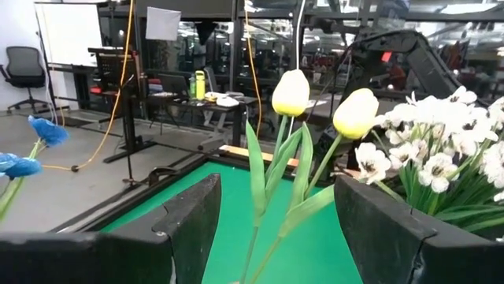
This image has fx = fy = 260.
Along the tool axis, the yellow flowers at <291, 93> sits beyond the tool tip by 15.0 centimetres.
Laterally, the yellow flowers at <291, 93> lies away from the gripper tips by 2.5 centimetres to the right.
